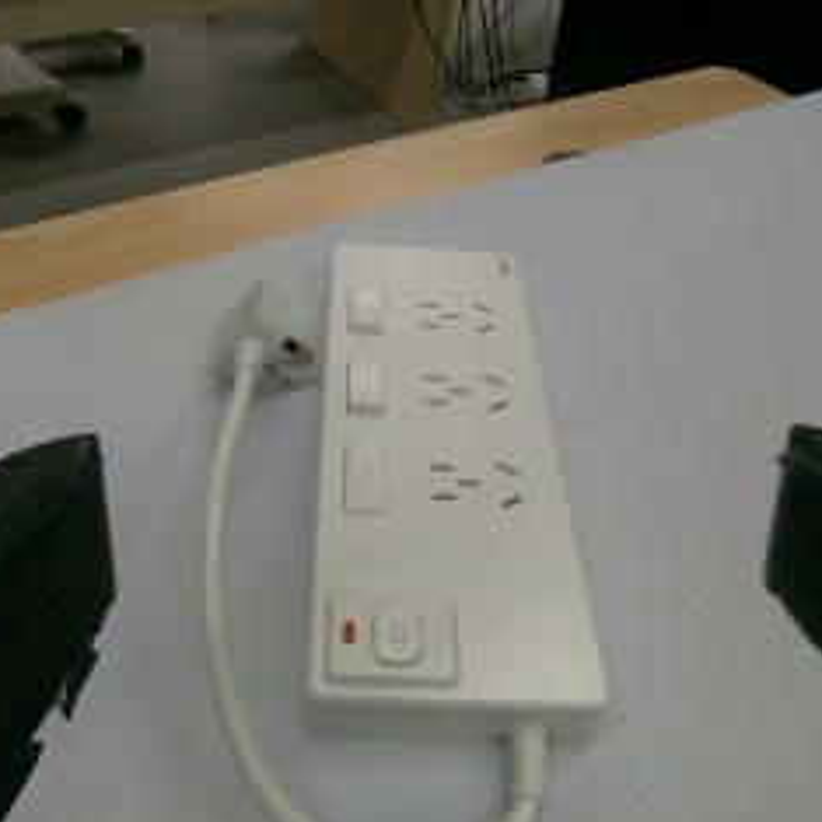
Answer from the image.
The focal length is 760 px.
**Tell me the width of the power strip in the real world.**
approx. 3.3 in

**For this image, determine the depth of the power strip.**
approx. 8.7 in

